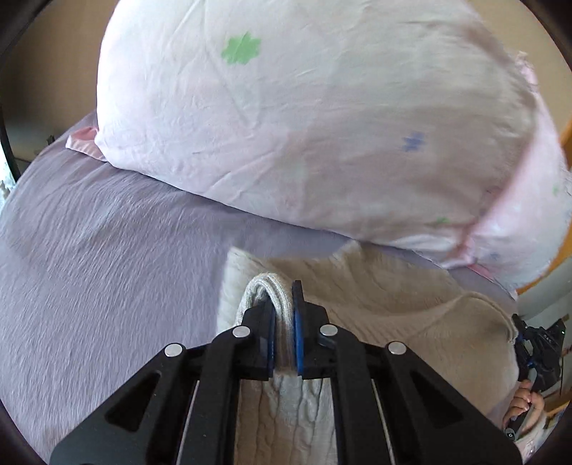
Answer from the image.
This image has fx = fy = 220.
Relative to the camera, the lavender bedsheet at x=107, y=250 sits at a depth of 12.6 centimetres.
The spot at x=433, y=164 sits 14.3 centimetres from the camera.
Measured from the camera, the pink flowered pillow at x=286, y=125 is 12.1 centimetres away.
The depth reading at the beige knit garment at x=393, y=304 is 19.3 centimetres.
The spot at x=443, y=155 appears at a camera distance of 13.9 centimetres.
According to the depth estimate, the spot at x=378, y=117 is 11.8 centimetres from the camera.
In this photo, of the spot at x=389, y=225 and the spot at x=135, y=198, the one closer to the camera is the spot at x=135, y=198.
